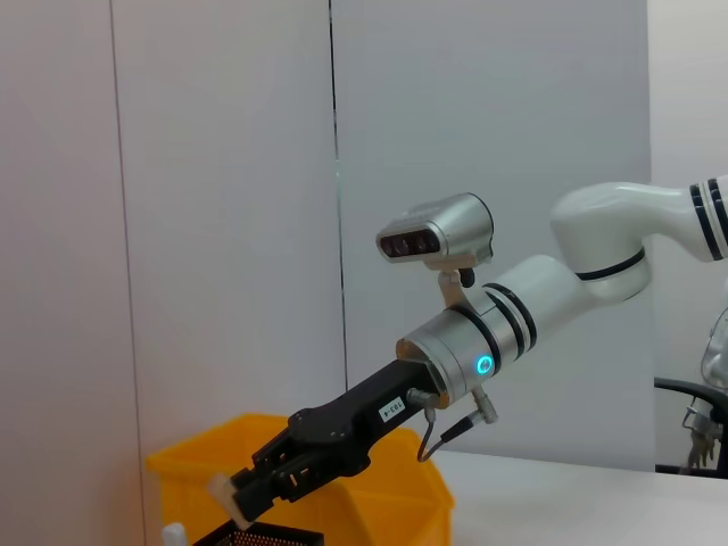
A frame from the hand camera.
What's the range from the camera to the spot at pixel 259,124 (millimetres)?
807 mm
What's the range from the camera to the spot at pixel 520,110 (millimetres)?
881 mm
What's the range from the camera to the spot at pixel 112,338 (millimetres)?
594 mm
